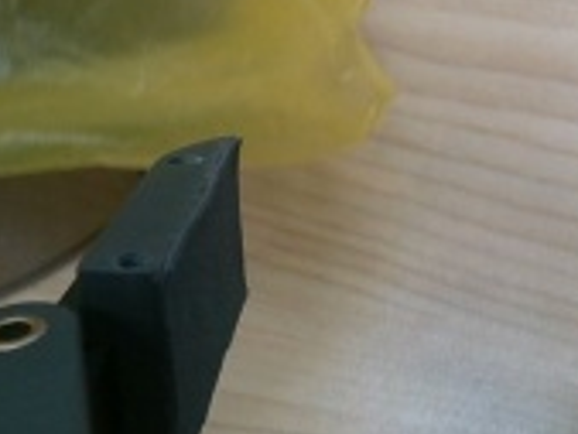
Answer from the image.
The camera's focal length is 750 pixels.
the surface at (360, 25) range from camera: 0.20 m
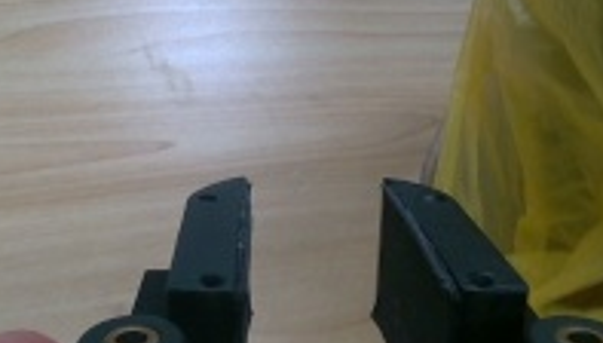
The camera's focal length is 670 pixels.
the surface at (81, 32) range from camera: 0.24 m
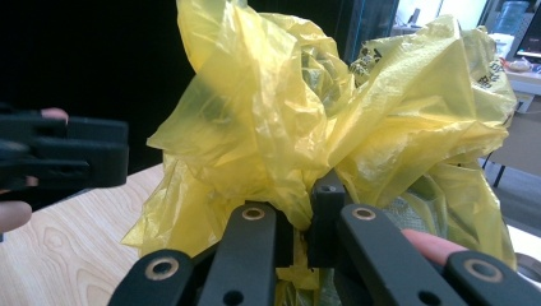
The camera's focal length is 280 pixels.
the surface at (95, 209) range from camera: 0.40 m
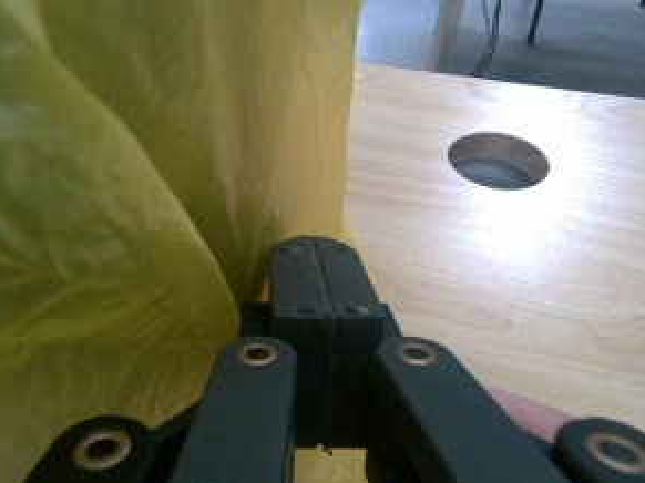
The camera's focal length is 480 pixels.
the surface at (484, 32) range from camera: 1.79 m
